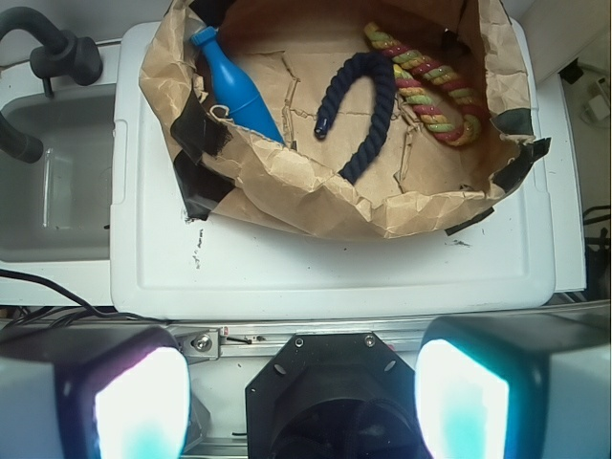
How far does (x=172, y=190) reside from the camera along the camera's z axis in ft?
1.01

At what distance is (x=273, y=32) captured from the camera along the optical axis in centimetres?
29.7

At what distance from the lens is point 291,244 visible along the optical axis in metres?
0.30

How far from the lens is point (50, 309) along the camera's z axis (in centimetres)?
31.8

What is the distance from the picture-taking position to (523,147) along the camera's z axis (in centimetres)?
18.3

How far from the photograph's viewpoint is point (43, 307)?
318mm

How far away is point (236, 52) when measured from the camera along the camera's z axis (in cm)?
30.3
